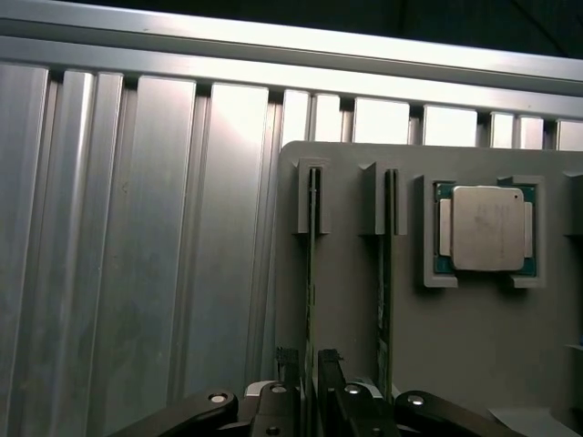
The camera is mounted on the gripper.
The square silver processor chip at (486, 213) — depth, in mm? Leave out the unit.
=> 179
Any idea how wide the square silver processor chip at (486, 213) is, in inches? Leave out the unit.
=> 1.5
